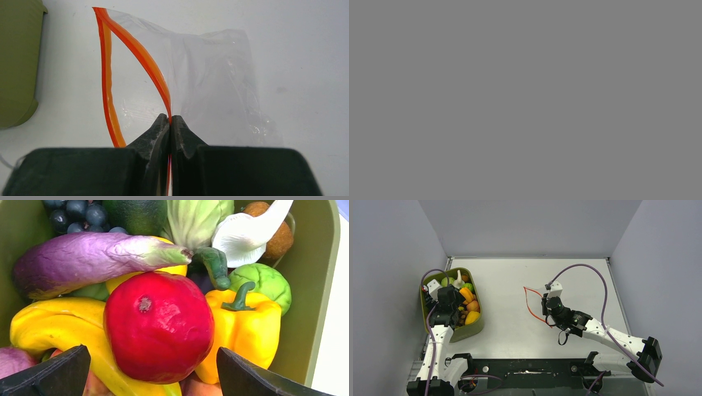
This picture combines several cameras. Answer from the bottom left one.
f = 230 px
Prompt: The purple eggplant located at [89, 258] — how wide is it in reality? Reply in plain English.
Response: It's about 1.2 inches across.

Prompt: Can you estimate how far the purple eggplant located at [89, 258] is from the red pomegranate located at [159, 328]? Reply in plain English.
Response: Estimated: 2.6 inches.

Prompt: Checking: how far is the purple eggplant located at [89, 258] from my camera right now? Reply in plain English.
Response: Looks like 5.7 inches.

